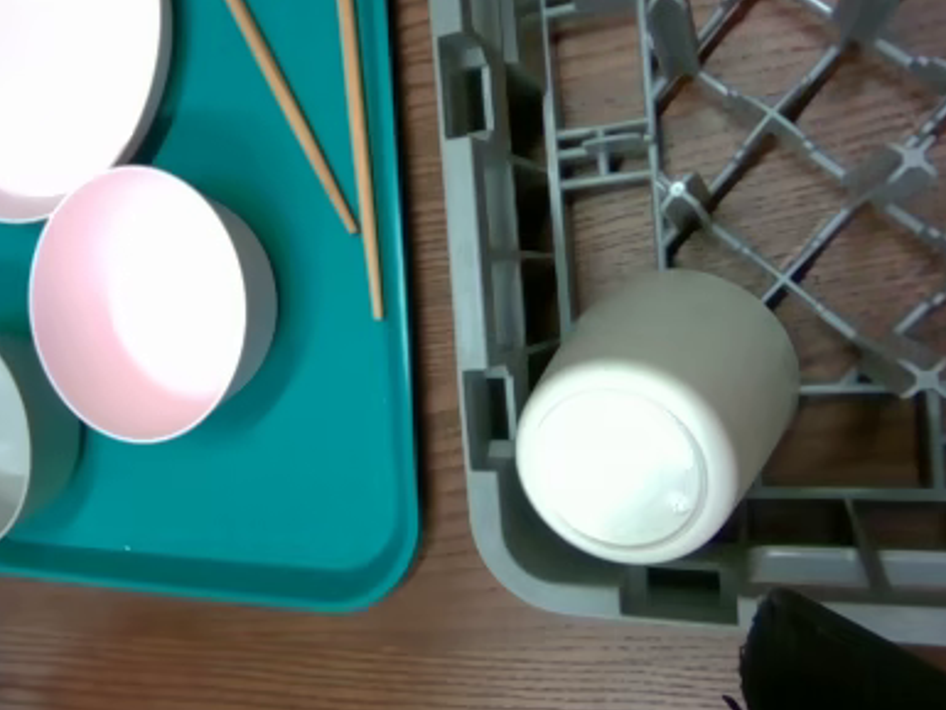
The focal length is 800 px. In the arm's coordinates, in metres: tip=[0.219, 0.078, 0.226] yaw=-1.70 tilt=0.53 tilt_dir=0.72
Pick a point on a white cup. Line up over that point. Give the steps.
White cup: at (659, 404)
Where the gripper would land: (556, 436)
Gap right in the picture ~ 0.025 m
Gap up in the picture ~ 0.010 m
Picture right, in the arm's axes = (cos(yaw), sin(yaw)) = (cos(-1.70), sin(-1.70)) = (-0.129, -0.992)
Picture up, in the arm's axes = (-sin(yaw), cos(yaw)) = (0.992, -0.129)
Move = gap right * picture right + gap up * picture up = 0.025 * (-0.129, -0.992) + 0.010 * (0.992, -0.129) = (0.007, -0.026) m
New position = tip + move = (0.219, 0.078) + (0.007, -0.026) = (0.226, 0.052) m
Distance to move = sqrt(0.007**2 + (-0.026)**2) = 0.027 m
Already lined up (within 0.02 m)? 0.027 >= 0.02, so no
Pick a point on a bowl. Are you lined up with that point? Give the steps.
Bowl: at (153, 283)
Where the gripper would land: (556, 436)
Gap right in the picture ~ -0.213 m
Gap up in the picture ~ 0.036 m
Picture right, in the arm's axes = (cos(yaw), sin(yaw)) = (cos(-1.70), sin(-1.70)) = (-0.129, -0.992)
Picture up, in the arm's axes = (-sin(yaw), cos(yaw)) = (0.992, -0.129)
Move = gap right * picture right + gap up * picture up = -0.213 * (-0.129, -0.992) + 0.036 * (0.992, -0.129) = (0.063, 0.207) m
New position = tip + move = (0.219, 0.078) + (0.063, 0.207) = (0.282, 0.285) m
Distance to move = sqrt(0.063**2 + 0.207**2) = 0.216 m
Lined up (within 0.02 m)? 0.216 >= 0.02, so no
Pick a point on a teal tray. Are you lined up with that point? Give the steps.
Teal tray: at (256, 512)
Where the gripper would land: (556, 436)
Gap right in the picture ~ -0.162 m
Gap up in the picture ~ -0.073 m
Picture right, in the arm's axes = (cos(yaw), sin(yaw)) = (cos(-1.70), sin(-1.70)) = (-0.129, -0.992)
Picture up, in the arm's axes = (-sin(yaw), cos(yaw)) = (0.992, -0.129)
Move = gap right * picture right + gap up * picture up = -0.162 * (-0.129, -0.992) + (-0.073) * (0.992, -0.129) = (-0.052, 0.170) m
New position = tip + move = (0.219, 0.078) + (-0.052, 0.170) = (0.167, 0.248) m
Distance to move = sqrt((-0.052)**2 + 0.170**2) = 0.178 m
Lined up (within 0.02 m)? 0.178 >= 0.02, so no
